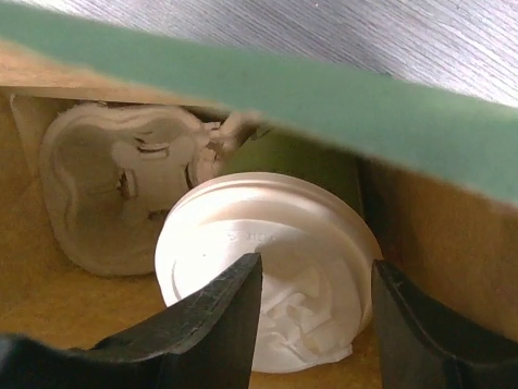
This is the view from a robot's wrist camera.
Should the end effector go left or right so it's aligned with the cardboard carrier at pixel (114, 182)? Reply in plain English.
Left, that's it.
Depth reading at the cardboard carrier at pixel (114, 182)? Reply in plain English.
About 28.3 cm.
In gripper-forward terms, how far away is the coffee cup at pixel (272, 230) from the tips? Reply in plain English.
0.7 cm forward.
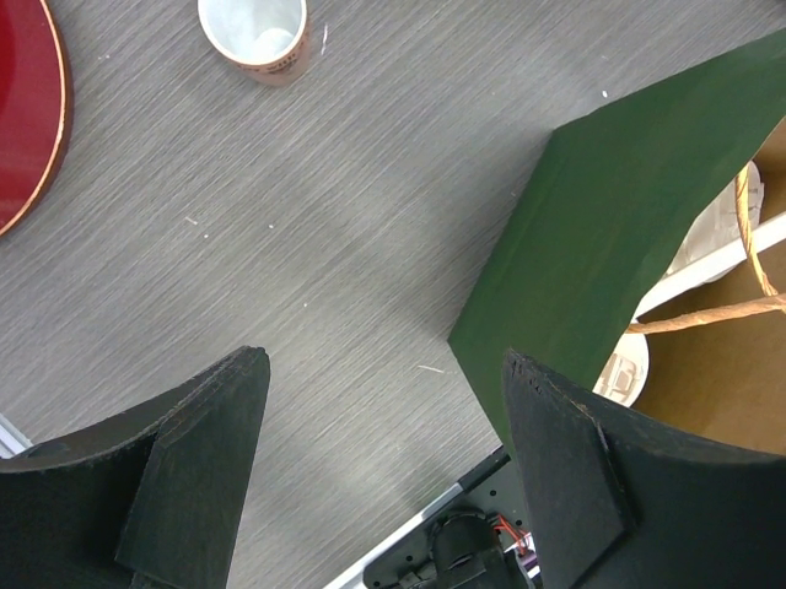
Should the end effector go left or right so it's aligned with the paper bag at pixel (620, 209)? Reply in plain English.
Right, that's it.
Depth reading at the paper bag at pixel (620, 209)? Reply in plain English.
About 21.2 cm.
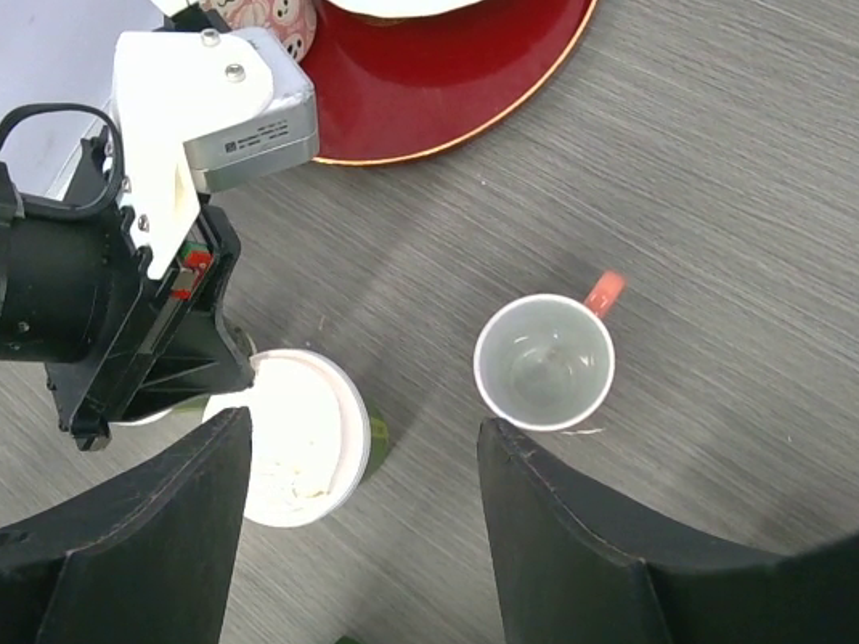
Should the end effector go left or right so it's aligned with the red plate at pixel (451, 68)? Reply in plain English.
Right, that's it.
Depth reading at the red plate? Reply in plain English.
About 43.4 cm.
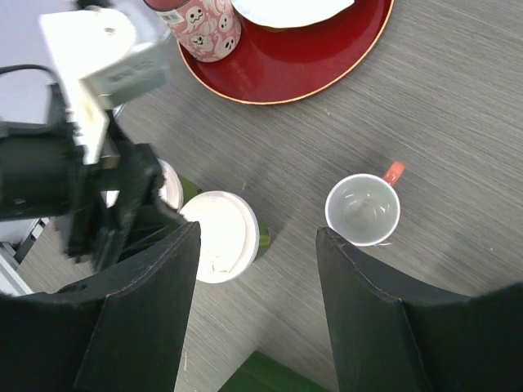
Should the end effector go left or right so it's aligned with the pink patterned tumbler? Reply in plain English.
Left, that's it.
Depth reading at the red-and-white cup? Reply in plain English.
About 32.2 cm.
